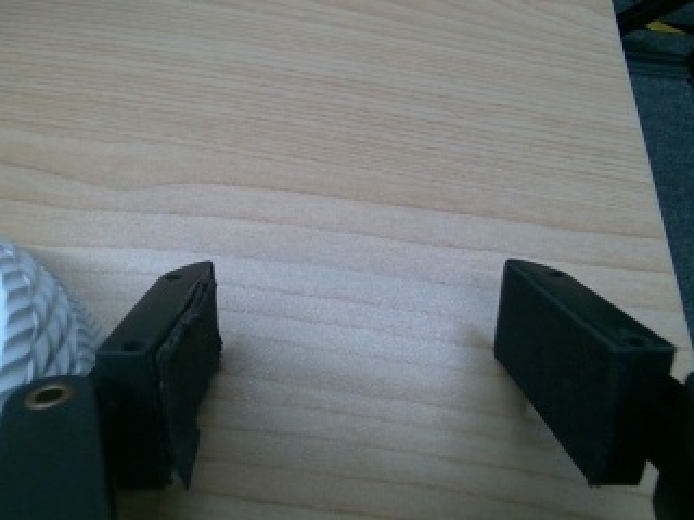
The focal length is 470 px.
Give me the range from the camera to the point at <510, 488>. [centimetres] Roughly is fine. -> Relative to the camera, the point at <510, 488> sits at a depth of 10 cm.
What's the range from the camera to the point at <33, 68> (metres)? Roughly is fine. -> Measured from the camera, the point at <33, 68> is 0.15 m away.
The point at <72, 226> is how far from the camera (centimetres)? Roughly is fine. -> The point at <72, 226> has a depth from the camera of 13 cm.
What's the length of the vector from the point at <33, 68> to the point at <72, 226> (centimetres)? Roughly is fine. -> The segment joining the point at <33, 68> and the point at <72, 226> has a length of 7 cm.
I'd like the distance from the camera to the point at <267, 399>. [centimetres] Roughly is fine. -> In this image, the depth of the point at <267, 399> is roughly 11 cm.
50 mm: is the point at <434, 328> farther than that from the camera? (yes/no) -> Yes.
